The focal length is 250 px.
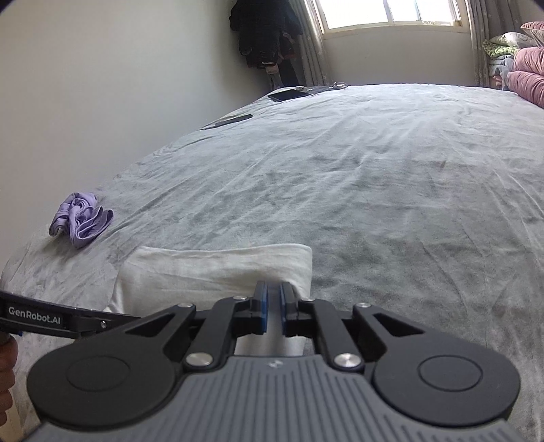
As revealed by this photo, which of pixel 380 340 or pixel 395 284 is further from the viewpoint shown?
pixel 395 284

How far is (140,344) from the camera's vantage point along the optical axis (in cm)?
5.7

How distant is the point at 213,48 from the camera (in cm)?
172.1

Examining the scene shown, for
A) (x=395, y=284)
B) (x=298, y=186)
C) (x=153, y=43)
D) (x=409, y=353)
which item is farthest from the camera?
(x=153, y=43)

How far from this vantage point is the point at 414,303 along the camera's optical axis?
0.148 metres

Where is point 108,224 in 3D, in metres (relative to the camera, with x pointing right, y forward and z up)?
(-0.319, 0.416, 0.003)

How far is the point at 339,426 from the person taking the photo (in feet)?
0.115

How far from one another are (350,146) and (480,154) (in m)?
0.231

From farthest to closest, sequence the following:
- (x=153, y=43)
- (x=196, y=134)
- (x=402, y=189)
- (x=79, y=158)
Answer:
(x=153, y=43)
(x=79, y=158)
(x=196, y=134)
(x=402, y=189)

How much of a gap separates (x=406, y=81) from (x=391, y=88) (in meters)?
1.249

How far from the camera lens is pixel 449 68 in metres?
1.479

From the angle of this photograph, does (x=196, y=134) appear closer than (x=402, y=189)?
No

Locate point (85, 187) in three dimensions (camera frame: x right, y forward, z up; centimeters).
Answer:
(-109.1, 116.0, 22.0)

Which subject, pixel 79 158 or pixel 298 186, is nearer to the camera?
pixel 298 186

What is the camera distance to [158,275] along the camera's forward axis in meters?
0.206

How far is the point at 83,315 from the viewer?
0.116m

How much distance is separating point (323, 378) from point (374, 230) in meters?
0.192

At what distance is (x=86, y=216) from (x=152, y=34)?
1625mm

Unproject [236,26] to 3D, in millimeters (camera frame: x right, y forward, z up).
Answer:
(-351, 1804, 1862)

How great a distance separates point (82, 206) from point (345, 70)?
2402 mm

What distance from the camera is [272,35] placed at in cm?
176.2

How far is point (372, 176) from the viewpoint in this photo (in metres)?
0.304

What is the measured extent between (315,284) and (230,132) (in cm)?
72.0
